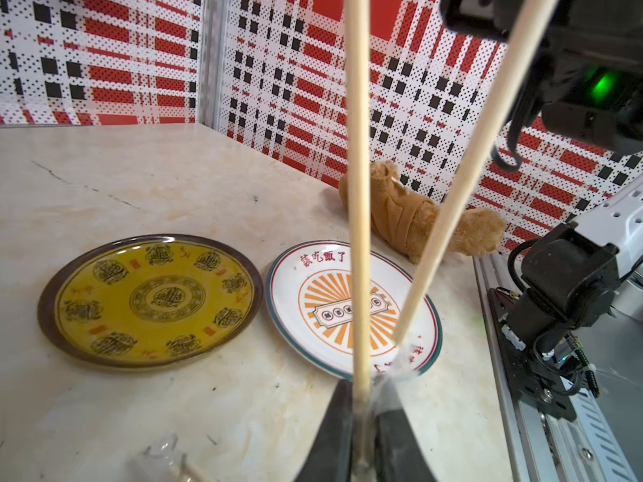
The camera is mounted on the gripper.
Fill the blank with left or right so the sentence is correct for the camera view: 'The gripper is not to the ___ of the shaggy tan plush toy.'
Right.
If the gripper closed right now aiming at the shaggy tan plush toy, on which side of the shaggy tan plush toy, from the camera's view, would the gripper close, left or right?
Left.
